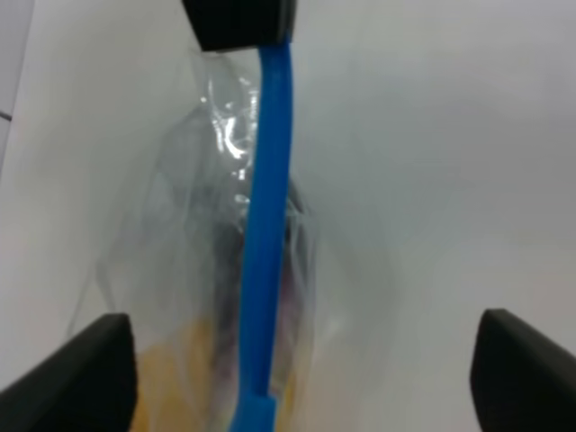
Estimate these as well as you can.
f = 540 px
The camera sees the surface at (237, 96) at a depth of 339 mm.
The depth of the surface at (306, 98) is 311 mm.
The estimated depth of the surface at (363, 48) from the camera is 301 mm.
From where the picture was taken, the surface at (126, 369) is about 118 mm away.
